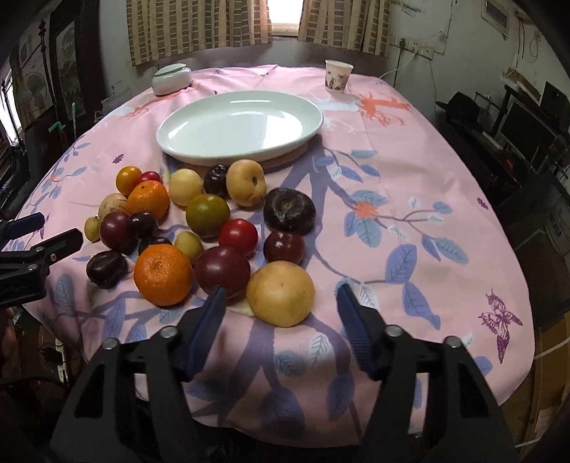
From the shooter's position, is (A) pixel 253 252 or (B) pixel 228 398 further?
(A) pixel 253 252

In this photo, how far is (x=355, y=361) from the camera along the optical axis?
11.5cm

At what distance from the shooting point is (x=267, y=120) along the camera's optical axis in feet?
1.092

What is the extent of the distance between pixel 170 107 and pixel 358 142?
0.437m

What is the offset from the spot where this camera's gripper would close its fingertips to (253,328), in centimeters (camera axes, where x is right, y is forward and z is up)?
(-1.8, -0.5, -2.2)

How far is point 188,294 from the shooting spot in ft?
0.497

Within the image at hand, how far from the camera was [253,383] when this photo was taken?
0.103m

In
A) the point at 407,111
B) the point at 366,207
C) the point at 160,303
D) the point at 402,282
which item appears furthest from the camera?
the point at 407,111

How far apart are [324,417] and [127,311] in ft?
0.521

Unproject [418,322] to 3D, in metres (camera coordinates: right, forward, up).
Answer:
(0.107, 0.137, -0.070)

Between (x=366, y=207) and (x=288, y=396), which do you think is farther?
(x=366, y=207)

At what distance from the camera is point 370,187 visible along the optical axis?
0.237 metres

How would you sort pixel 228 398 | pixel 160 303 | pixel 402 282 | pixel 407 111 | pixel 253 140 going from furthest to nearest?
pixel 407 111 > pixel 253 140 > pixel 402 282 > pixel 160 303 > pixel 228 398

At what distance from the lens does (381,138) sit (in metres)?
0.308

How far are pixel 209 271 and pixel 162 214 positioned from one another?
0.106 metres

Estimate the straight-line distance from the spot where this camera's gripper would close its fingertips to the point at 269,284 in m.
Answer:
0.012

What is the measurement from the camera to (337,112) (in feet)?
1.221

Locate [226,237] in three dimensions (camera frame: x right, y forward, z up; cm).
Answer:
(-4.4, 17.0, -0.3)

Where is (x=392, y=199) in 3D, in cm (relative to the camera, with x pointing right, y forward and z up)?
(12.4, 22.3, 3.8)

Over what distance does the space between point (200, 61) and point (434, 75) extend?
141.8 centimetres

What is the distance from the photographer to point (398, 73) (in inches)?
34.00

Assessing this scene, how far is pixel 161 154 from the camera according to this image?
271 millimetres

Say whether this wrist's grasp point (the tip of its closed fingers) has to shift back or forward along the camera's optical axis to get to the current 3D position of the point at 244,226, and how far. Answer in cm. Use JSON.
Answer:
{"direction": "forward", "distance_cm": 4.3}

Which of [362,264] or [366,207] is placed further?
[366,207]

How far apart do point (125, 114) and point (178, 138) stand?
0.365m

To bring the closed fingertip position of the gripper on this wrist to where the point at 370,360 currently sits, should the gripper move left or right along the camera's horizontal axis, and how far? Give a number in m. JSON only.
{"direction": "right", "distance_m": 0.032}

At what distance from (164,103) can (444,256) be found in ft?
2.150
